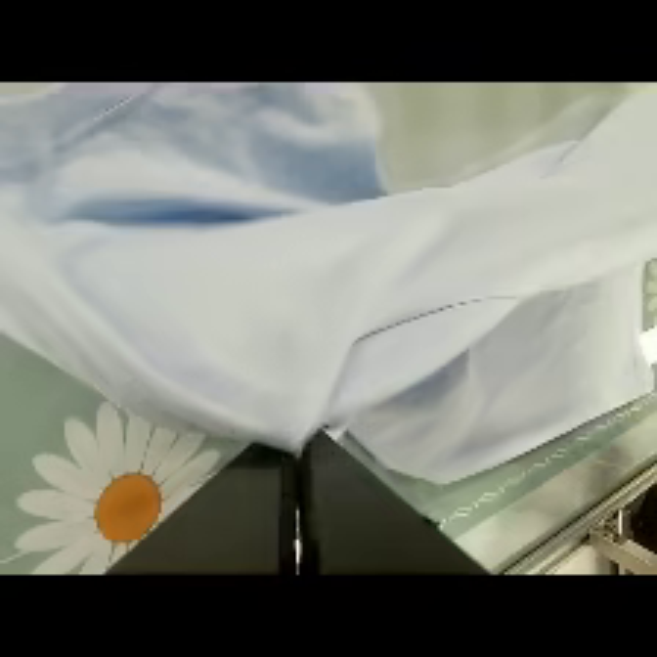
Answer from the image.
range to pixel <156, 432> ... 38 cm
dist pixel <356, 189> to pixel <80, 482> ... 24 cm
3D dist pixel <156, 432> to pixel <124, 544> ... 6 cm
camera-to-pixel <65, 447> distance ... 35 cm
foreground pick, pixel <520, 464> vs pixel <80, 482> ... Pixel <80, 482>
